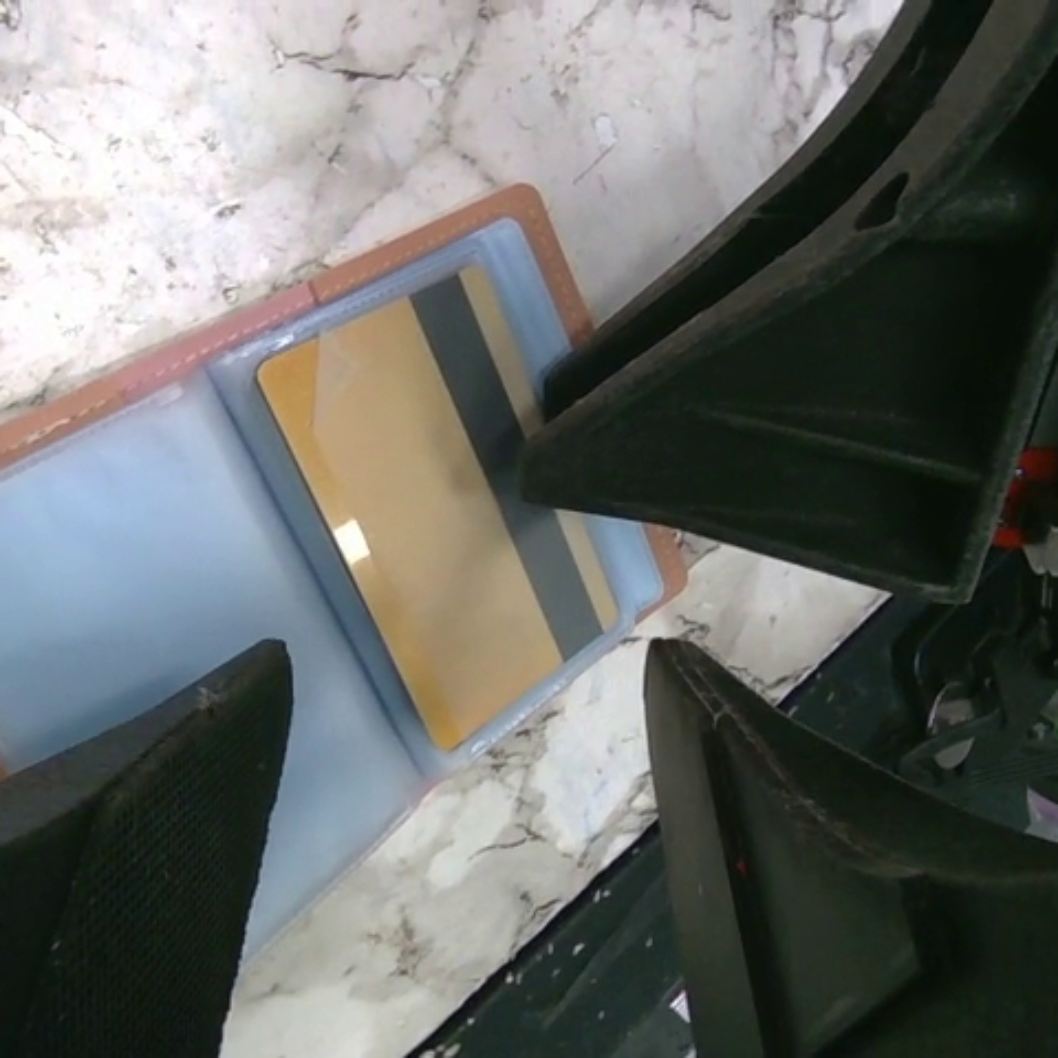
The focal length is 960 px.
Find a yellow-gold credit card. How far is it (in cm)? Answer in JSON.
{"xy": [397, 395], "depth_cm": 18.5}
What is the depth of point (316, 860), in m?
0.185
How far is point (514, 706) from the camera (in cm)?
20.6
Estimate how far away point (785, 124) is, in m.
0.264
